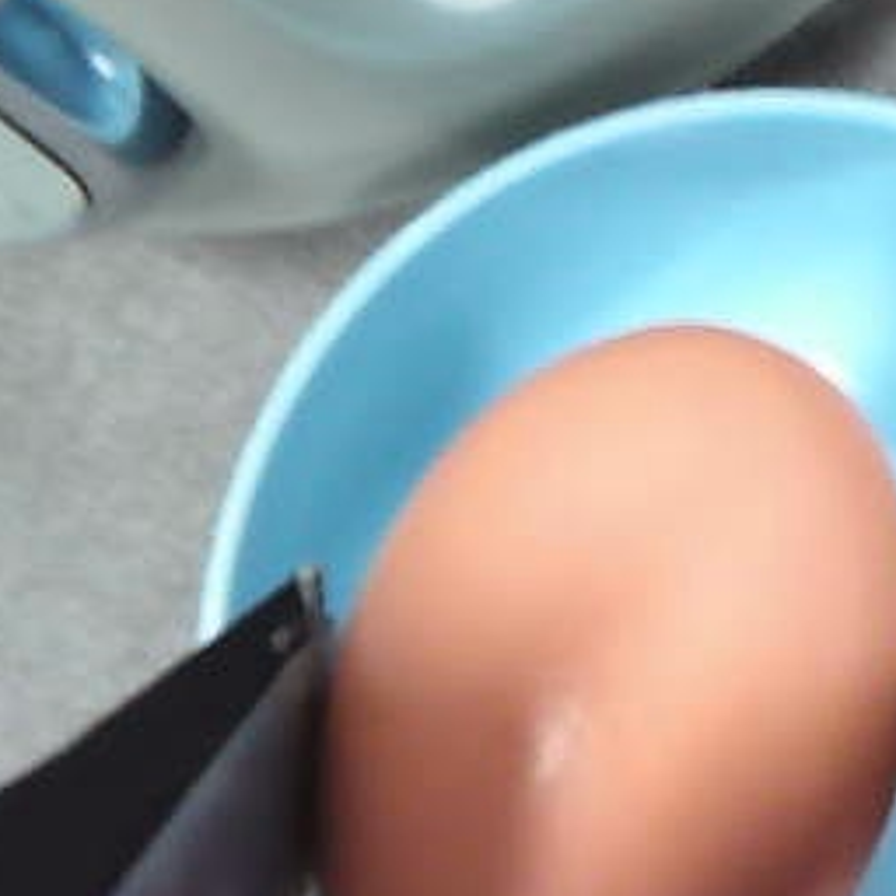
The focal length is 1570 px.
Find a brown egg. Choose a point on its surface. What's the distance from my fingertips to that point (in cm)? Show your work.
Where the fingertips would meet: at (618, 611), depth ~ 13.4 cm
Brown egg: at (628, 698), depth ~ 10.3 cm
Ahead = object depth - fingertip depth = 10.3 - 13.4 = -3.1 cm
Right of the fingertips ~ 0.1 cm
Down from the fingertips ~ 0.0 cm
Total distance = sqrt(ahead**2 + right**2 + down**2) = sqrt((-3.1)**2 + 0.1**2 + 0.0**2) = 3.1 cm
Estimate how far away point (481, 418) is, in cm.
12.5
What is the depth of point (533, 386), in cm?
12.4
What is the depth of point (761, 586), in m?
0.11
